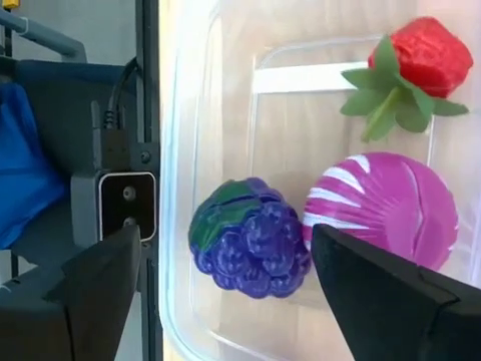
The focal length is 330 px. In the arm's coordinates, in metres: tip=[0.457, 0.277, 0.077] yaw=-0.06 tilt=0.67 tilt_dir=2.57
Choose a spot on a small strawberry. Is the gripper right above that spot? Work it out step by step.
Small strawberry: at (420, 60)
Where the gripper would land: (253, 227)
Offset right in the picture ≈ 0.051 m
Offset up in the picture ≈ 0.061 m
Picture right, in the arm's axes = (cos(yaw), sin(yaw)) = (cos(-0.06), sin(-0.06)) = (0.998, -0.060)
Picture up, in the arm's axes = (-sin(yaw), cos(yaw)) = (0.060, 0.998)
Move = offset right × picture right + offset up × picture up = 0.051 × (0.998, -0.060) + 0.061 × (0.060, 0.998) = (0.055, 0.058) m
Goal = tip + move = (0.457, 0.277) + (0.055, 0.058) = (0.512, 0.335) m
Length of the move = √(0.055² + 0.058²) = 0.080 m
Lined up (within 0.02 m)? 0.080 ≥ 0.02, so no
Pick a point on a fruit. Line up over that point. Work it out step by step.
Fruit: at (249, 251)
Where the gripper would land: (253, 227)
Offset right in the picture ≈ -0.001 m
Offset up in the picture ≈ -0.009 m
Picture right, in the arm's axes = (cos(yaw), sin(yaw)) = (cos(-0.06), sin(-0.06)) = (0.998, -0.060)
Picture up, in the arm's axes = (-sin(yaw), cos(yaw)) = (0.060, 0.998)
Move = offset right × picture right + offset up × picture up = -0.001 × (0.998, -0.060) + (-0.009) × (0.060, 0.998) = (-0.002, -0.009) m
Goal = tip + move = (0.457, 0.277) + (-0.002, -0.009) = (0.455, 0.268) m
Length of the move = √((-0.002)² + (-0.009)²) = 0.009 m
Lined up before moving (within 0.02 m)? 0.009 < 0.02, so yes
